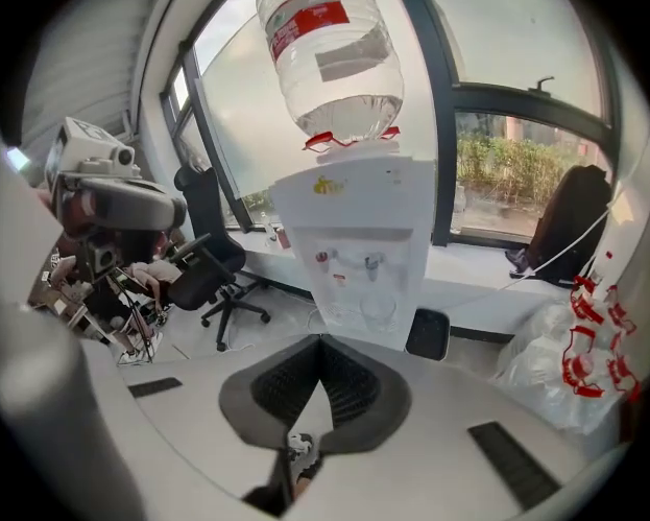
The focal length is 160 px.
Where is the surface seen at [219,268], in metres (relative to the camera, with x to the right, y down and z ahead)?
(-0.598, 0.050, 0.798)

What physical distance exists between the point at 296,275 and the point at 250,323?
523mm

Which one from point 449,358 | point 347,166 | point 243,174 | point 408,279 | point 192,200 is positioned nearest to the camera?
point 347,166

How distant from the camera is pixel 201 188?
83.4 centimetres

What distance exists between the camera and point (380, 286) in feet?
1.178

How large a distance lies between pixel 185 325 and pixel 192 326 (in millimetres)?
139

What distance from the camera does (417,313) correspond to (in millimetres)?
688

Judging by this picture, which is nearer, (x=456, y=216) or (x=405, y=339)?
(x=405, y=339)

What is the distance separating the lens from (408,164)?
0.545 feet

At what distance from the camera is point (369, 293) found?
0.394 meters

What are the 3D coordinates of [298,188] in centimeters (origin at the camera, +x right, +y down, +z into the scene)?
(-4.7, -13.0, 26.7)

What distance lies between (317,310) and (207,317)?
3.199 feet

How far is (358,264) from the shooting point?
1.179 feet

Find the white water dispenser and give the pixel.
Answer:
[361, 242]

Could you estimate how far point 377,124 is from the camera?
0.226m

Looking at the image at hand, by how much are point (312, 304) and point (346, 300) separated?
69.3 centimetres

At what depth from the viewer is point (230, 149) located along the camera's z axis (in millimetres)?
1107

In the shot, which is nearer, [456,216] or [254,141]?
[456,216]

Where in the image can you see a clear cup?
(379, 309)
